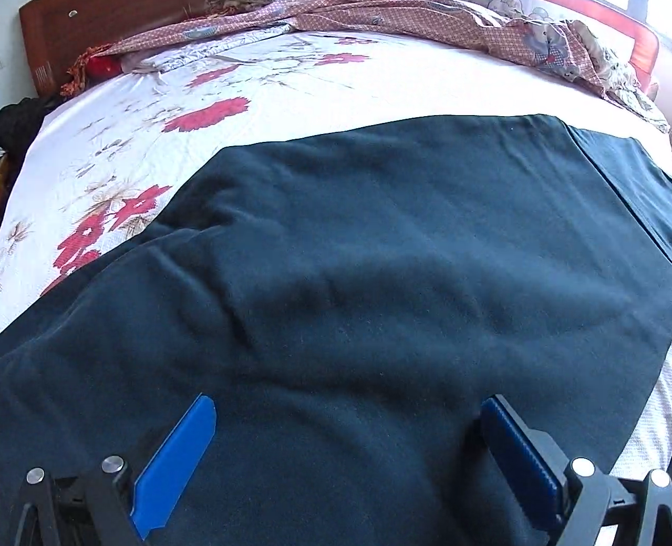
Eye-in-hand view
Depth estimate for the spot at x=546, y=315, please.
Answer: 129 mm
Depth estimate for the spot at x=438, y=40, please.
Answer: 667 mm
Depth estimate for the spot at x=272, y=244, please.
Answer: 144 mm
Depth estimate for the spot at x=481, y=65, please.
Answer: 525 mm
